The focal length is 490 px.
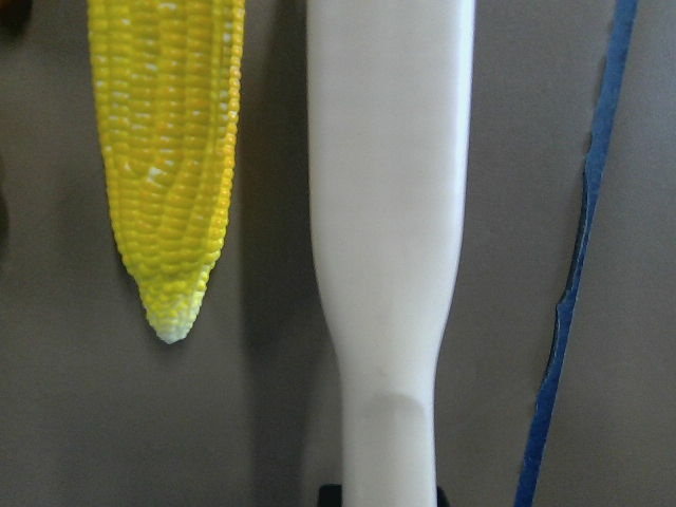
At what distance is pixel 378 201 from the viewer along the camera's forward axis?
0.140m

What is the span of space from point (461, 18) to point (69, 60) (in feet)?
0.502

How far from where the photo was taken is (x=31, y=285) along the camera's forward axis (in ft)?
0.697

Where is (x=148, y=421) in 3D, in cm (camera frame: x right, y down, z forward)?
(-9.1, 8.1, 23.2)

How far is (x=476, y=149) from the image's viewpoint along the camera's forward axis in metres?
0.218

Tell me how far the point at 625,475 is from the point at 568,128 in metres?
0.190

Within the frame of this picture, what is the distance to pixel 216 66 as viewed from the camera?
0.163 meters

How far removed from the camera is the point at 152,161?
163mm

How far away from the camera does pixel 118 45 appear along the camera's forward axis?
0.154 meters

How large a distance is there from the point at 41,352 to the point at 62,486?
0.070m

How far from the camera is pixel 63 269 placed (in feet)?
0.697

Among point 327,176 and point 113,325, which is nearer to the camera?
point 327,176

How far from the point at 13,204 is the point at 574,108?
246 millimetres

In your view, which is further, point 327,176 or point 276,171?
point 276,171

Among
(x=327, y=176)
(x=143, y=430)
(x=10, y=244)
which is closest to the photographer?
(x=327, y=176)

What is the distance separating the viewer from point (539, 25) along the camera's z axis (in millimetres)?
209

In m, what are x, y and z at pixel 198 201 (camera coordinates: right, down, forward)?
(-0.050, -0.018, 0.172)

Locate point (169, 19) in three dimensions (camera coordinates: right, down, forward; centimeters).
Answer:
(-5.3, -7.3, 15.3)

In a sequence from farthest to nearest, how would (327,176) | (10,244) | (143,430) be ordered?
(143,430) > (10,244) > (327,176)

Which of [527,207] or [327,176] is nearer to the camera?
[327,176]

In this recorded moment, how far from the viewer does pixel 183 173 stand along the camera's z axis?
0.167 meters

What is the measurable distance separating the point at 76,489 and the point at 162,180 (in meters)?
0.170

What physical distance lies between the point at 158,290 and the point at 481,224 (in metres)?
0.143
